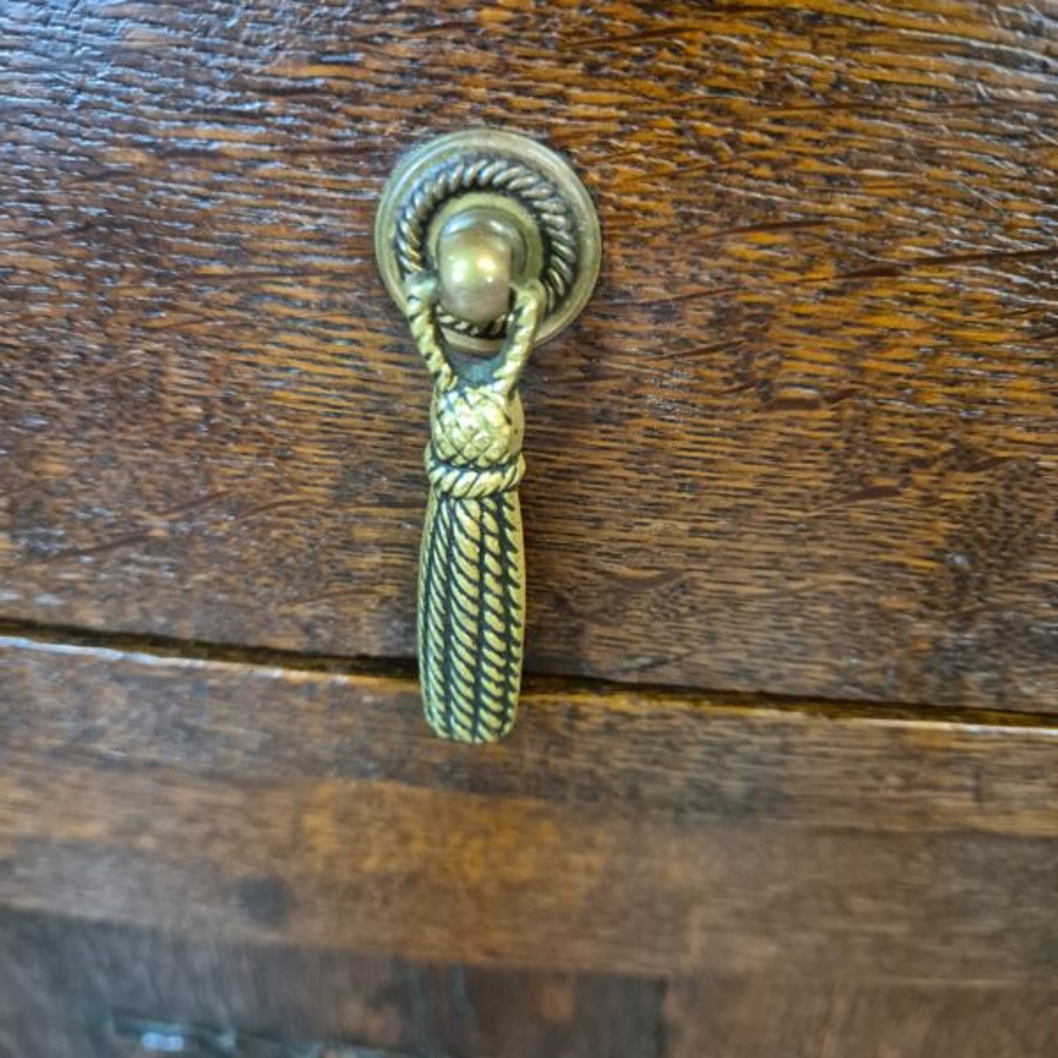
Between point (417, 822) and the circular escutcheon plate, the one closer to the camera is the circular escutcheon plate.
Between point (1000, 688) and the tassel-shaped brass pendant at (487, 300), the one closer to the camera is the tassel-shaped brass pendant at (487, 300).
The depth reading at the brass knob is 190 mm.
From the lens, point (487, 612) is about 212 mm away.
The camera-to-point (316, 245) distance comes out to 207 mm.
